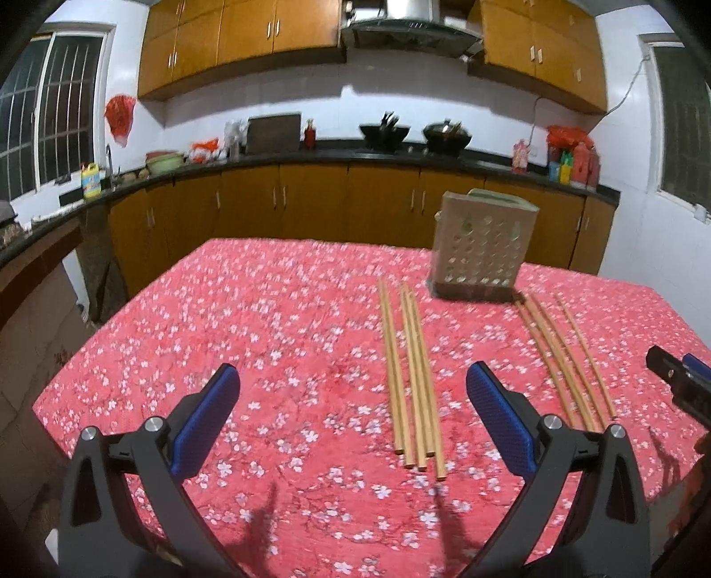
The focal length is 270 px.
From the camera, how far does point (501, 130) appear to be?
158.8 centimetres

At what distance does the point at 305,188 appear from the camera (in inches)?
55.60

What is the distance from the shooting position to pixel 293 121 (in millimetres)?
1667

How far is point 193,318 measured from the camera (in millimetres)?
307

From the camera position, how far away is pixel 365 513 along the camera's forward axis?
0.441 feet

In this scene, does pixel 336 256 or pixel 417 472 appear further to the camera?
pixel 336 256

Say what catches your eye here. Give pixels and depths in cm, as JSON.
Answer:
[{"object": "beige perforated utensil holder", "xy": [482, 249], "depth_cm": 32.8}, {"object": "red flowered tablecloth", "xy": [267, 338], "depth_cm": 28.5}]

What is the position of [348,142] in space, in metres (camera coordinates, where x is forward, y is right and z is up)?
(1.759, -0.045, 1.054)

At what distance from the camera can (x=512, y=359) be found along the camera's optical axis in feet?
0.854

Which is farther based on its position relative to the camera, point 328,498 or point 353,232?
point 353,232

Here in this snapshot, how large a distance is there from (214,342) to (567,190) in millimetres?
1925

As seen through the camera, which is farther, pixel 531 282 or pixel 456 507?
pixel 531 282

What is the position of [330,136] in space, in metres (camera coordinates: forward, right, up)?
(1.747, -0.170, 1.106)

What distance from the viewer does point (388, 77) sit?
1.498 m

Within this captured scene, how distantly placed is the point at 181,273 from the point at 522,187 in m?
1.659

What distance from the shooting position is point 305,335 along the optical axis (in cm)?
29.5

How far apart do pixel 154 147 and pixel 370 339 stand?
101.23 inches

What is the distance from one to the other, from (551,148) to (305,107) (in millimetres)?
1921
